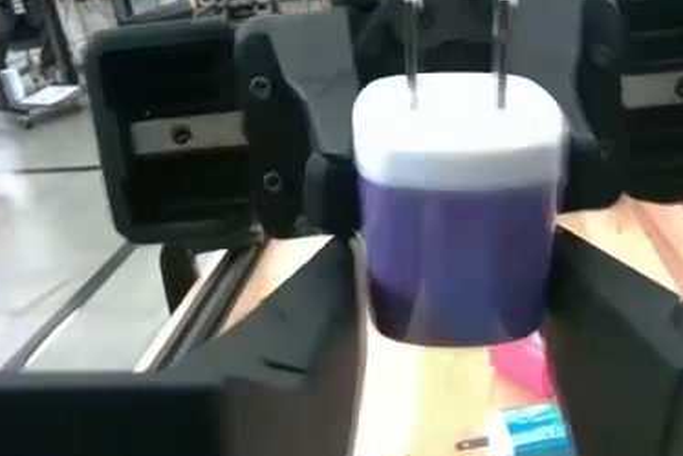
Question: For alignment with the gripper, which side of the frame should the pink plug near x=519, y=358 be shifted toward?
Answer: Left.

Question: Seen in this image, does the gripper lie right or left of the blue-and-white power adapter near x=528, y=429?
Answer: Left.

